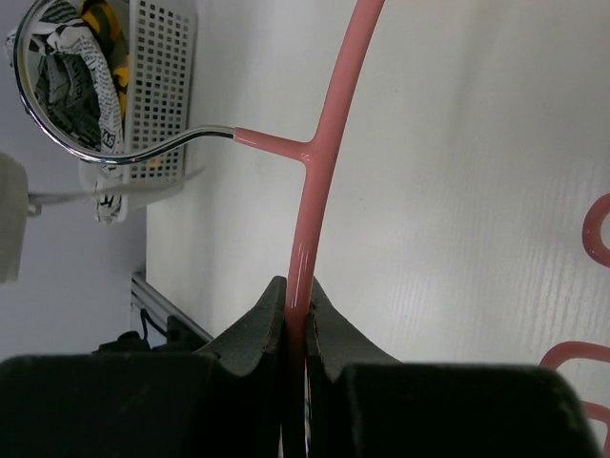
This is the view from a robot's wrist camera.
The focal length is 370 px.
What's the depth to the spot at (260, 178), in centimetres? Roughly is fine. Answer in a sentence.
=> In camera coordinates, the spot at (260, 178) has a depth of 46 centimetres.
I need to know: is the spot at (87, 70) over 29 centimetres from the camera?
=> Yes
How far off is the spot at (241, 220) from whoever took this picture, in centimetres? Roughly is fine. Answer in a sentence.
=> From the viewpoint of this photo, the spot at (241, 220) is 49 centimetres away.
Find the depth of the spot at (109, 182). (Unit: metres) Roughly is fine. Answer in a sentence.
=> In this image, the depth of the spot at (109, 182) is roughly 0.50 metres.
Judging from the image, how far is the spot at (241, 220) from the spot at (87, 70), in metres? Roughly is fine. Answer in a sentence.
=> From the spot at (241, 220) to the spot at (87, 70) it is 0.28 metres.
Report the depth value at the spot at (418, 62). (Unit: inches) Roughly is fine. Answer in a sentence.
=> Measured from the camera, the spot at (418, 62) is 12 inches away.
